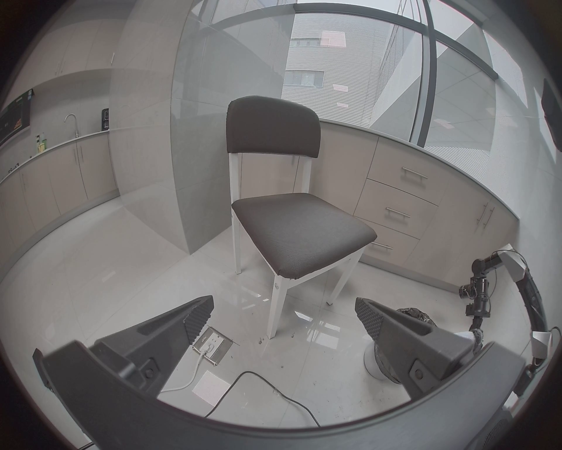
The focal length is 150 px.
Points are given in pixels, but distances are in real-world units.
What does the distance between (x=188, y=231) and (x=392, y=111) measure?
163.2 centimetres

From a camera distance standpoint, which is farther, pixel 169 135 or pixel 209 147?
pixel 209 147

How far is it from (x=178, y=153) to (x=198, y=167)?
0.467ft

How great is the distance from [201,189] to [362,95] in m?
1.49

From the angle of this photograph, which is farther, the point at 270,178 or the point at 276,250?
the point at 270,178

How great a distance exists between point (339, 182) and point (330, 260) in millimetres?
576

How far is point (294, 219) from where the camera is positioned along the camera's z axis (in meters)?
0.44

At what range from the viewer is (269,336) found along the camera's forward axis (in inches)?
19.97

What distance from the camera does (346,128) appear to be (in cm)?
63.2

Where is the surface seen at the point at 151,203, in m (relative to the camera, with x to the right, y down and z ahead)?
(-0.802, -0.131, 0.756)

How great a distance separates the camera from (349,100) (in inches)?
40.70

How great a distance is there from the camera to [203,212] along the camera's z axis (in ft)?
2.68

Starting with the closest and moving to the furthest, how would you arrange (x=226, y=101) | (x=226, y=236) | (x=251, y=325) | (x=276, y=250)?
(x=276, y=250) < (x=251, y=325) < (x=226, y=101) < (x=226, y=236)

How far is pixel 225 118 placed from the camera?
711 mm

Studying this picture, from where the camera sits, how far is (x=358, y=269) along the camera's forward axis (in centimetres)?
92.4

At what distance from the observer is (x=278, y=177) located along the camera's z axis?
35.02 inches

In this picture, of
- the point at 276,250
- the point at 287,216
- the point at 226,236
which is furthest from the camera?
the point at 226,236

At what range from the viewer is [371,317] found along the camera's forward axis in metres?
0.07

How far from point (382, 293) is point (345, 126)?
0.95 metres

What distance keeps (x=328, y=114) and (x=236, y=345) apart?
68.71 inches

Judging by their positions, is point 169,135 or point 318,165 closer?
point 169,135

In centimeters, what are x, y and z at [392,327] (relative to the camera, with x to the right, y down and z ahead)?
(5.5, 5.1, 5.6)

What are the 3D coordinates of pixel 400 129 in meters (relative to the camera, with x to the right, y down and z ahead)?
(0.924, -0.739, 0.861)
